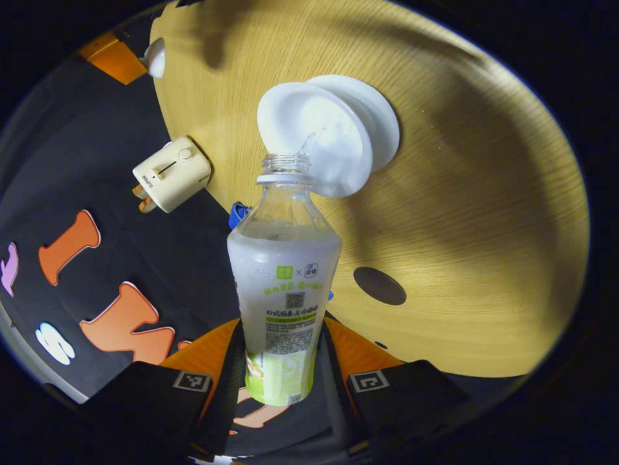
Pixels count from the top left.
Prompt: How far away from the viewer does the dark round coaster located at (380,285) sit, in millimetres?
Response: It's roughly 316 millimetres from the lens.

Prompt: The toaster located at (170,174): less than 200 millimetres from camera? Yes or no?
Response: no

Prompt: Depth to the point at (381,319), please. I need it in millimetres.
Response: Approximately 417 millimetres.

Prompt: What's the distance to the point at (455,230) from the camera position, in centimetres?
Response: Somewhere near 15.9 centimetres.

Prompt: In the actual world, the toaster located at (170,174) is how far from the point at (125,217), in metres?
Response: 0.264 metres or so.

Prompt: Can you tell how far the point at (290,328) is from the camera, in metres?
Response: Looks like 0.092 metres.

